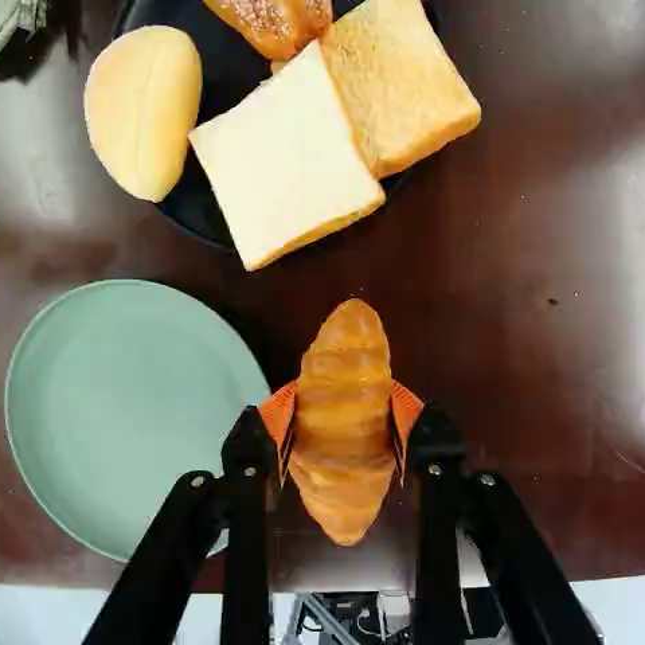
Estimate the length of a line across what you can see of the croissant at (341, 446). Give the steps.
Physical size ≈ 13.6 cm
Endpoints: (341, 305), (341, 544)
Apparent size = 544 - 305 = 239 px
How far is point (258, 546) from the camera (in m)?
0.098
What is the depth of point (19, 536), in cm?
32.8
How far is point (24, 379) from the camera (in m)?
0.288
